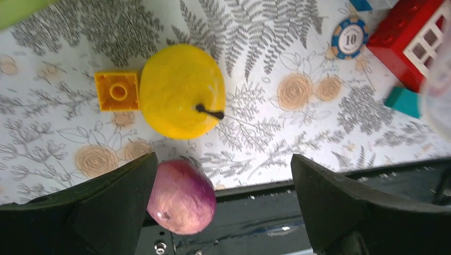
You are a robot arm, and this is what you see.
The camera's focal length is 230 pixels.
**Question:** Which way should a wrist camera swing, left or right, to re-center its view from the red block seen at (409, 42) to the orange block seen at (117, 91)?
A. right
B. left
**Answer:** B

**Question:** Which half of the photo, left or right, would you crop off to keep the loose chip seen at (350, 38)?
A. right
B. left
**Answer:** B

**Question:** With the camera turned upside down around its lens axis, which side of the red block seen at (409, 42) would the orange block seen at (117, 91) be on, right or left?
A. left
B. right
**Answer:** B

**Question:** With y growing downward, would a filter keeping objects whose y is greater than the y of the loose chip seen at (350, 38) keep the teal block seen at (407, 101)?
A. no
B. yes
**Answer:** B

